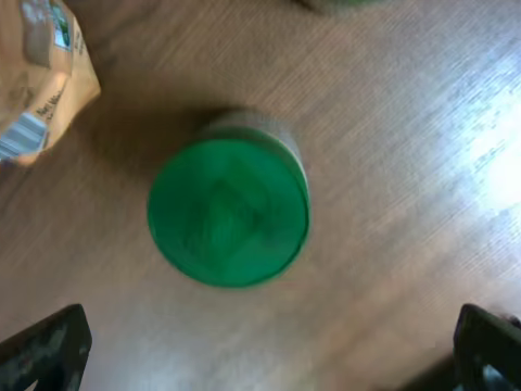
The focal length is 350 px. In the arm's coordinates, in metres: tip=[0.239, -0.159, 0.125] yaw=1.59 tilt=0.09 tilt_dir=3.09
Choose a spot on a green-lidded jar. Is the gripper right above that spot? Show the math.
Green-lidded jar: pixel (229, 199)
Spot straight below the gripper: (275, 237)
Error right in the picture ≈ -0.018 m
Error up in the picture ≈ 0.016 m
Picture right, in the arm's axes = (cos(yaw), sin(yaw)) = (cos(1.59), sin(1.59)) = (-0.019, 1.000)
Picture up, in the arm's axes = (-sin(yaw), cos(yaw)) = (-1.000, -0.019)
Move = error right · picture right + error up · picture up = -0.018 · (-0.019, 1.000) + 0.016 · (-1.000, -0.019) = (-0.016, -0.018) m
Target = tip + move = (0.239, -0.159) + (-0.016, -0.018) = (0.223, -0.177) m
Distance to move = √((-0.016)² + (-0.018)²) = 0.024 m
Lined up (within 0.02 m)? 0.024 ≥ 0.02, so no
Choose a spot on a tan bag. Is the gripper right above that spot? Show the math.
Tan bag: pixel (14, 82)
Spot straight below the gripper: (275, 237)
Error right in the picture ≈ -0.104 m
Error up in the picture ≈ 0.060 m
Picture right, in the arm's axes = (cos(yaw), sin(yaw)) = (cos(1.59), sin(1.59)) = (-0.019, 1.000)
Picture up, in the arm's axes = (-sin(yaw), cos(yaw)) = (-1.000, -0.019)
Move = error right · picture right + error up · picture up = -0.104 · (-0.019, 1.000) + 0.060 · (-1.000, -0.019) = (-0.058, -0.105) m
Target = tip + move = (0.239, -0.159) + (-0.058, -0.105) = (0.181, -0.264) m
Distance to move = √((-0.058)² + (-0.105)²) = 0.120 m
Lined up (within 0.02 m)? 0.120 ≥ 0.02, so no
